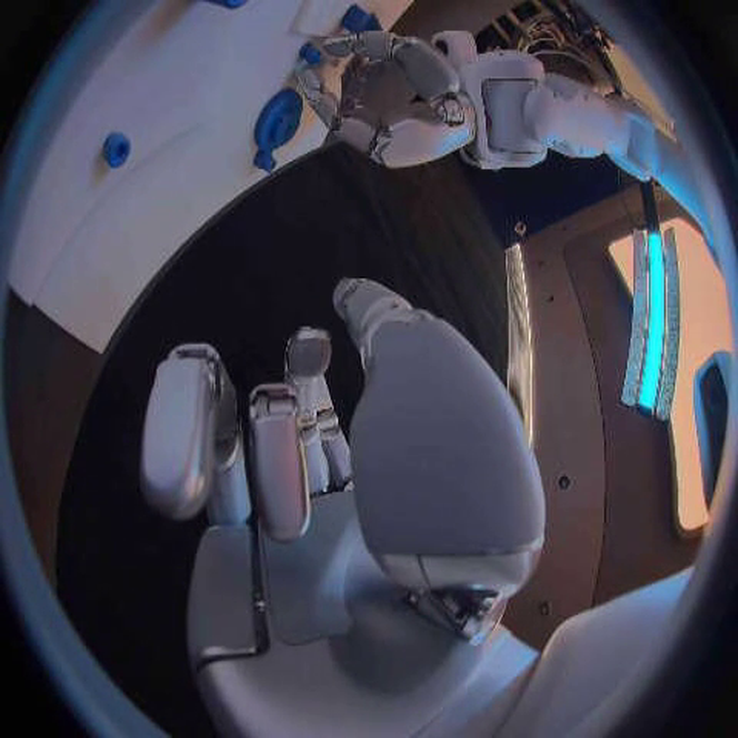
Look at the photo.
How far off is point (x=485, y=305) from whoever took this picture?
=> 152.9 centimeters.
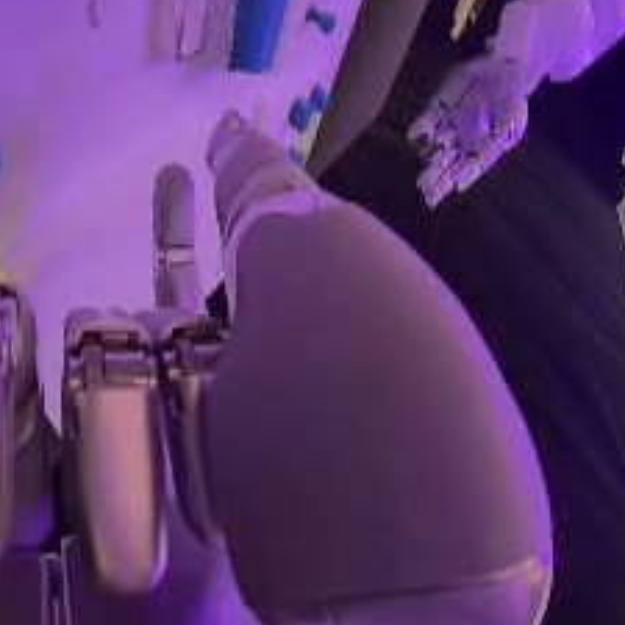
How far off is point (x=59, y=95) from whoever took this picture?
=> 11.5 centimeters.
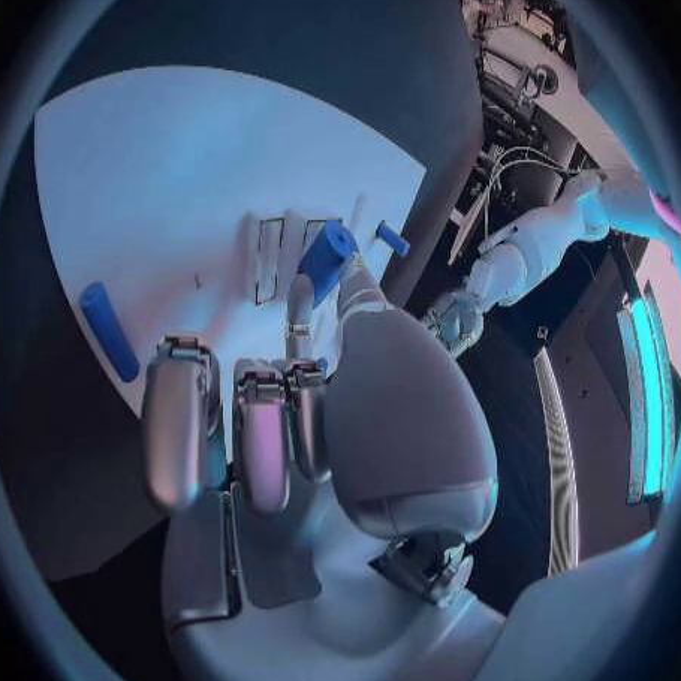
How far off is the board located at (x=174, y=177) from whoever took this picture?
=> 6.6 centimeters.
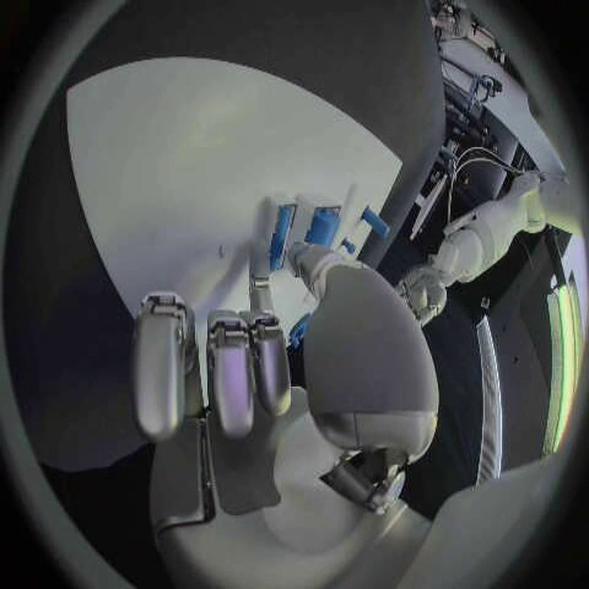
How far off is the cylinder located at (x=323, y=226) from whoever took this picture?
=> 13.7 centimeters.
